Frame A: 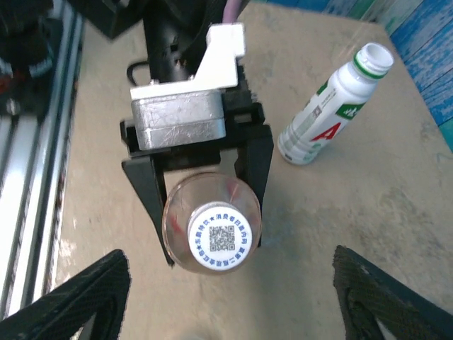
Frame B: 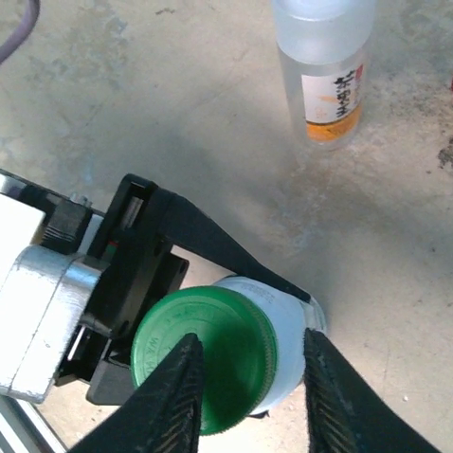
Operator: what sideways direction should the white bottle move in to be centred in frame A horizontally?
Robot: left
